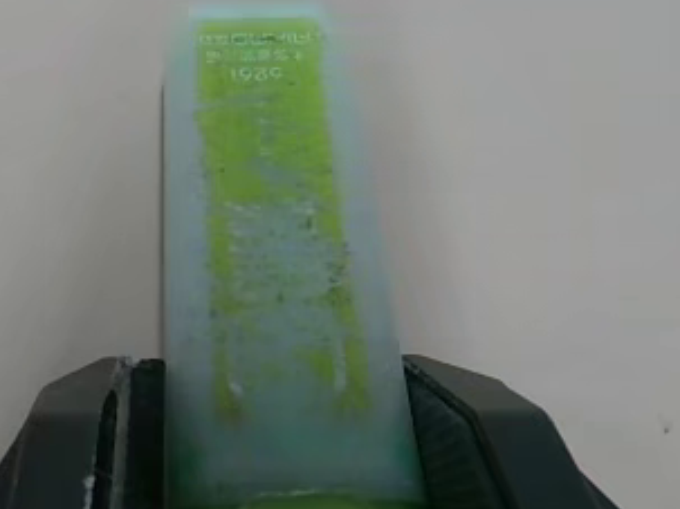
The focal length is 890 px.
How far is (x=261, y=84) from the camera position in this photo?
0.112m

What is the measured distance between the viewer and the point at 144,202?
119 mm

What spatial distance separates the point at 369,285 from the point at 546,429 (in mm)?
24

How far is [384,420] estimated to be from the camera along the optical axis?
0.282 ft

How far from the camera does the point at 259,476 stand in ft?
0.260

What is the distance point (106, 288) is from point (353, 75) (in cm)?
5.2

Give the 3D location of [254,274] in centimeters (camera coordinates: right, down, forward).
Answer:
(-0.9, 0.2, 9.4)

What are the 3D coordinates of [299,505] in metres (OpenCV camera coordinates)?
(-0.004, 0.022, 0.078)

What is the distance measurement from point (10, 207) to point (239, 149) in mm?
34

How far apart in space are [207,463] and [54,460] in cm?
1.5

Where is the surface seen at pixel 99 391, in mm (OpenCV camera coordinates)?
(-23, 13, 84)

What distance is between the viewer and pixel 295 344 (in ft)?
0.291

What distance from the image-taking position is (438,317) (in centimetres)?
12.0

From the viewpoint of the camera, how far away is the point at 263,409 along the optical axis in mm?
84

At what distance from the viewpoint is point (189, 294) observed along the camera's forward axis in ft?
0.302

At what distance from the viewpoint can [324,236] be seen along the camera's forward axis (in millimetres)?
98
